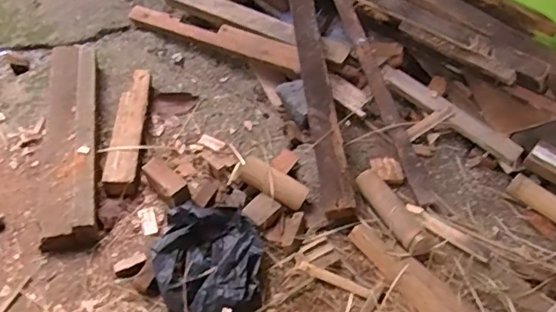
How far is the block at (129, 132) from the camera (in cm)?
110.6
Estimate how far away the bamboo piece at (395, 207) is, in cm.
98.8
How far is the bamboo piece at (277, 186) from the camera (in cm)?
98.4
